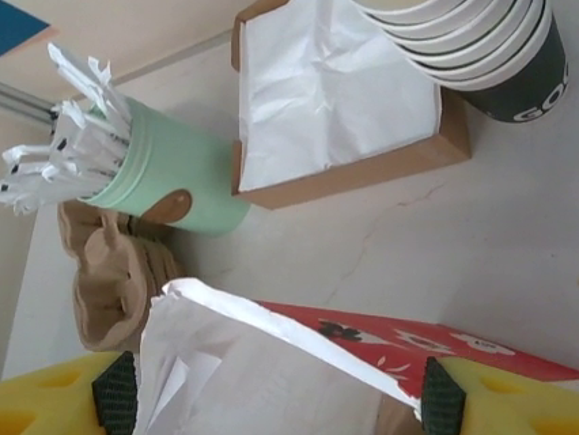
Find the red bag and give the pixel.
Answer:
(411, 354)

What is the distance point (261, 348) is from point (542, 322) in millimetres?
203

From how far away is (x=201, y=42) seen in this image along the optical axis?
0.696m

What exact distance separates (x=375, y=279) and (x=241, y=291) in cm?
15.2

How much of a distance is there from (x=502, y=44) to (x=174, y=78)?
1.666ft

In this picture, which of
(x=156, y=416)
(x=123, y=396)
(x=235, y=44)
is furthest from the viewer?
(x=235, y=44)

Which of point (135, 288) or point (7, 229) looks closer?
point (135, 288)

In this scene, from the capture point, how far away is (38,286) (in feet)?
2.630

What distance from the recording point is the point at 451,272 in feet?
1.342

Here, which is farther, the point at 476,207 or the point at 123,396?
the point at 476,207

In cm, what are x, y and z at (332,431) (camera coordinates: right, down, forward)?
(2.8, 13.9, 35.5)

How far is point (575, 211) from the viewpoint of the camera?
0.364m

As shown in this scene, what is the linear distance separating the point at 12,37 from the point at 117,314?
0.453m

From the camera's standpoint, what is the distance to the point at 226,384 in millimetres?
259

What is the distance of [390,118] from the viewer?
0.420m

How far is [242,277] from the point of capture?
54.2 centimetres

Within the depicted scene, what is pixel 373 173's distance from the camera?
0.443 m

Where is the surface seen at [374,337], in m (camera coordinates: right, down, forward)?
(0.032, 0.046, 0.207)
